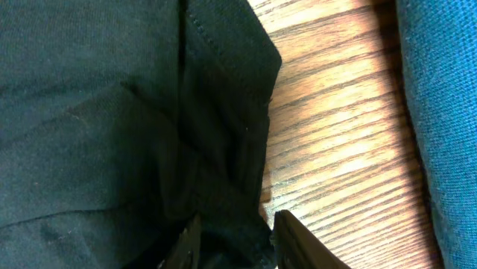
Q1. Give the lateral move that would center the gripper on the wrinkled black cloth located at (138, 78). A rough figure will do.
A1. The TCP must translate sideways to align with the wrinkled black cloth located at (138, 78), by 3 cm left.

Q2. How far from the camera would you say the wrinkled black cloth located at (138, 78) is? A rough figure will do.
A2. Measured from the camera, the wrinkled black cloth located at (138, 78) is 8 cm away.

